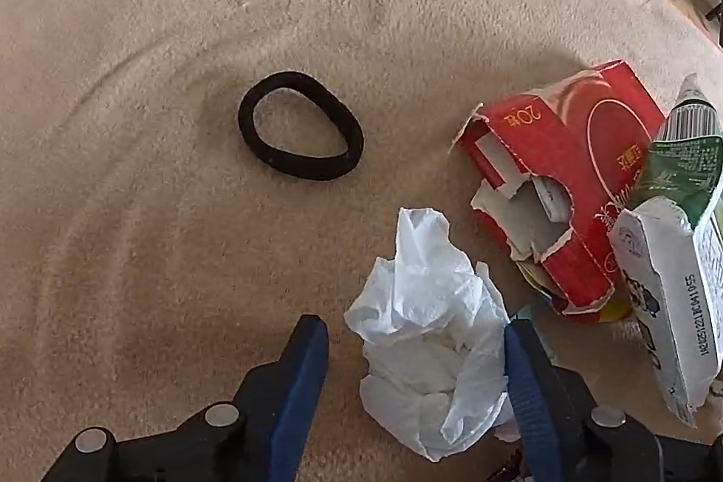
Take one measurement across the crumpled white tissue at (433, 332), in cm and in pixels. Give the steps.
Real span ≈ 3.7 cm
Endpoints: (362, 347), (506, 317)
Span in pixels = √((506 - 362)² + (347 - 317)²) = 147 px
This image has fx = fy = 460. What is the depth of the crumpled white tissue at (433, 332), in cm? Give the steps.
Depth = focal length · real span / span in pixels = 460 · 3.7 / 147 = 11.6 cm
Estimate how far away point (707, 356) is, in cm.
13.3
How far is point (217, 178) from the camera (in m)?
0.127
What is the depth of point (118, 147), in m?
0.116
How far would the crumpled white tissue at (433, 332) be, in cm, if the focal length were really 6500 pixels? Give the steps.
Depth = focal length · real span / span in pixels = 6500 · 3.7 / 147 = 163.6 cm
